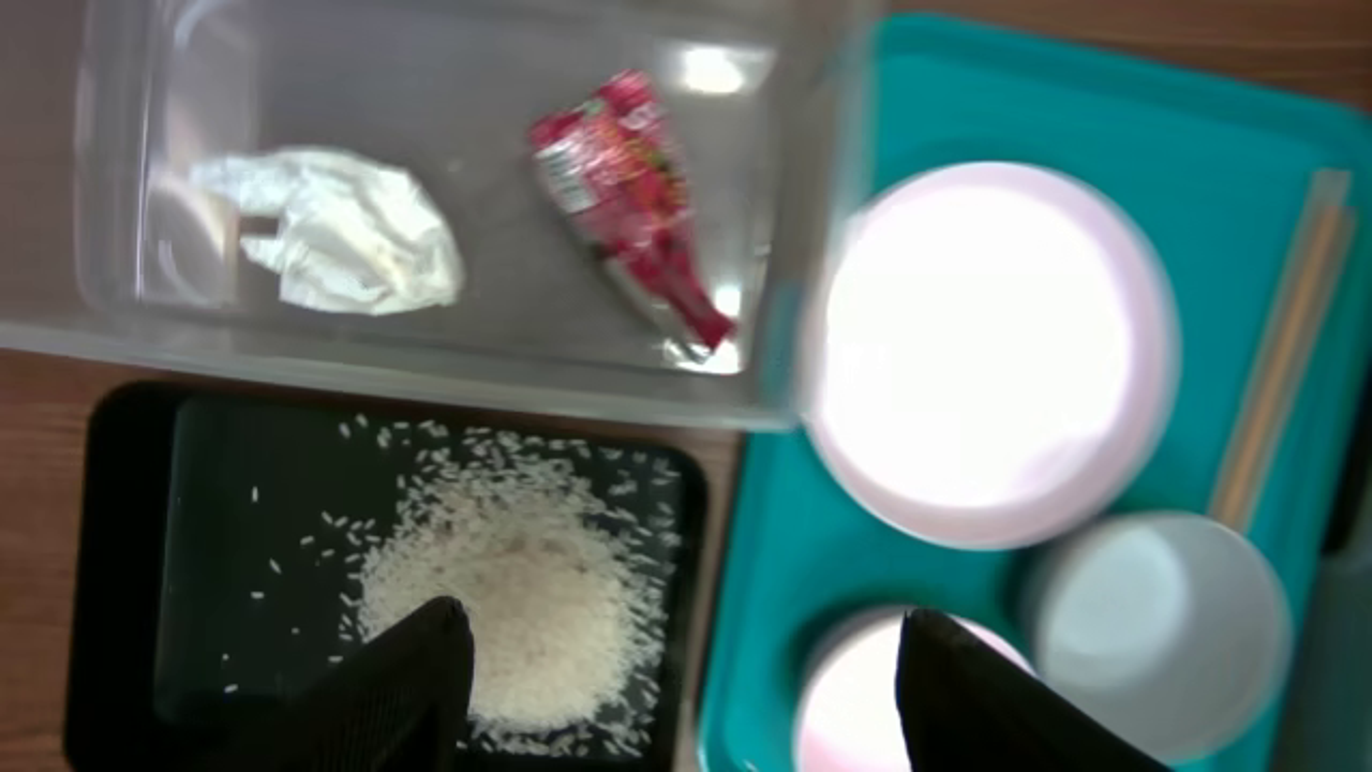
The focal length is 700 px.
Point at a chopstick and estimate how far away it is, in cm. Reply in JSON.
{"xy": [1321, 239], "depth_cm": 35.5}
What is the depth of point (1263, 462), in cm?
36.7
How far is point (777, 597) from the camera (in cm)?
35.8
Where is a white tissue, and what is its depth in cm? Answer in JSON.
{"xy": [365, 258], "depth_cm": 28.8}
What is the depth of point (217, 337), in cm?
30.9
